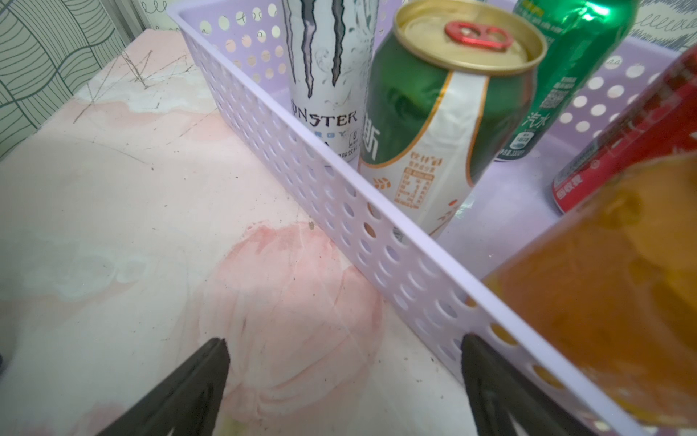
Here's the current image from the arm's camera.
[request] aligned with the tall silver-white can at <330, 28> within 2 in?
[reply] no
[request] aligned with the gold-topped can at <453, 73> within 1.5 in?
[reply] no
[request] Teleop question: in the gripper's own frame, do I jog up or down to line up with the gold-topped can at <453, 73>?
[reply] up
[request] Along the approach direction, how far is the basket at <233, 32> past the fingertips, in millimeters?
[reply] 180
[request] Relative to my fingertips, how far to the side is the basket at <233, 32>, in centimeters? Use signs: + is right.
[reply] -9.1
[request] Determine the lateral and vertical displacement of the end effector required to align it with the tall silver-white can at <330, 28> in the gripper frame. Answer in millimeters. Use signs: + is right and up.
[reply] -7, 110
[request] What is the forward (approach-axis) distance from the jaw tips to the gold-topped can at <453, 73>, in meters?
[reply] 0.031
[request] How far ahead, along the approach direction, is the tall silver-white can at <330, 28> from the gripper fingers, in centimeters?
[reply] 9.0
